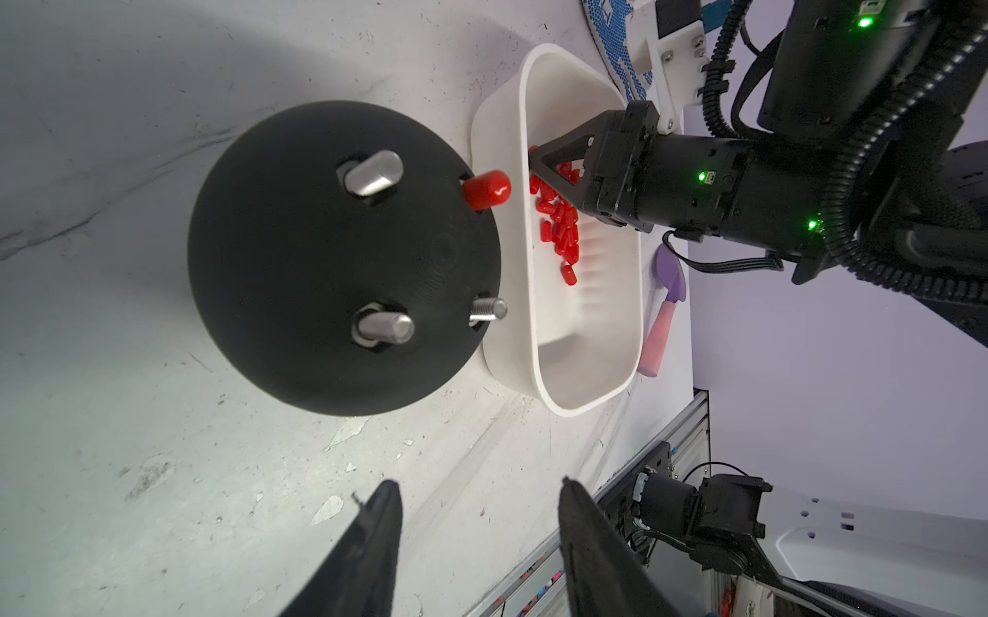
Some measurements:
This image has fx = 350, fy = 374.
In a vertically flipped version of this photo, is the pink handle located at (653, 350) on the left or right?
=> right
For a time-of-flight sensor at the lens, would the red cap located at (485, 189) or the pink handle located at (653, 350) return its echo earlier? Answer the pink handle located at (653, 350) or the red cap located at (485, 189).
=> the red cap
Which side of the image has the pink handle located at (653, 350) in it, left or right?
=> right
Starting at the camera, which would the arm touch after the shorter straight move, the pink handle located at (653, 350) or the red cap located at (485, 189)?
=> the red cap
